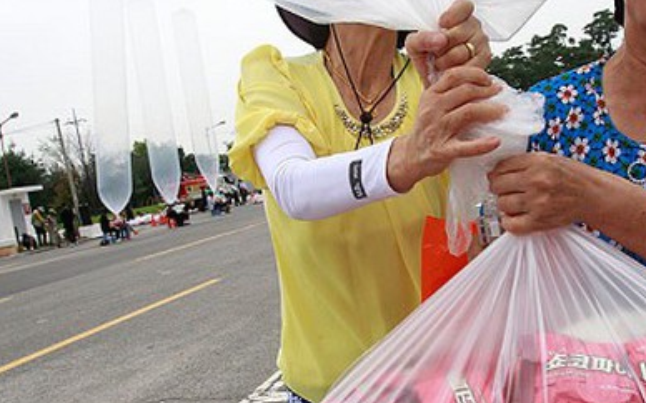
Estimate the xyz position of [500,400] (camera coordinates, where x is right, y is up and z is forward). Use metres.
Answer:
(0.24, -0.27, 0.98)

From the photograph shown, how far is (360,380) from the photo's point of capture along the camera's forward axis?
1120mm

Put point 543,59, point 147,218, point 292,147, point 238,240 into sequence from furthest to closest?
point 147,218
point 238,240
point 543,59
point 292,147

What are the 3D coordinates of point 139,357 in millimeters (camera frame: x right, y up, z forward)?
(-1507, -1292, 6399)

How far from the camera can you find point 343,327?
147cm

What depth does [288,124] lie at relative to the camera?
1.30 m

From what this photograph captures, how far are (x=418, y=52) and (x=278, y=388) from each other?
3962 millimetres

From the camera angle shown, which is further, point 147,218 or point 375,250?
point 147,218

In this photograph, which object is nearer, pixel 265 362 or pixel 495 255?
pixel 495 255

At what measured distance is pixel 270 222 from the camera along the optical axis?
1537mm

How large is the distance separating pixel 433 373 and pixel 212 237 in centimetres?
1830

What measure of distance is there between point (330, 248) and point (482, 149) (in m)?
0.48

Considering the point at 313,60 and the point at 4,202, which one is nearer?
the point at 313,60

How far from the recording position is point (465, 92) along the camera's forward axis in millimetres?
1046

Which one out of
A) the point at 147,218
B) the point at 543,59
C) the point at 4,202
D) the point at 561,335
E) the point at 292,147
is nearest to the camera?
the point at 561,335

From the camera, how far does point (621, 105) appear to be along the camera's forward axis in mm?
1279

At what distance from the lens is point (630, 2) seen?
1.23m

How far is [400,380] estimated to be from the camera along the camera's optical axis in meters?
1.07

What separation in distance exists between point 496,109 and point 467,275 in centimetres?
27

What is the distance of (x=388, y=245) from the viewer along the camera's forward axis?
4.72 ft

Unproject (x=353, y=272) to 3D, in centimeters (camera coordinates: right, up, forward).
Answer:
(6, -14, 145)

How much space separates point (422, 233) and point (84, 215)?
51.2 meters

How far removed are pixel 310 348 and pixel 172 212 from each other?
3397 cm
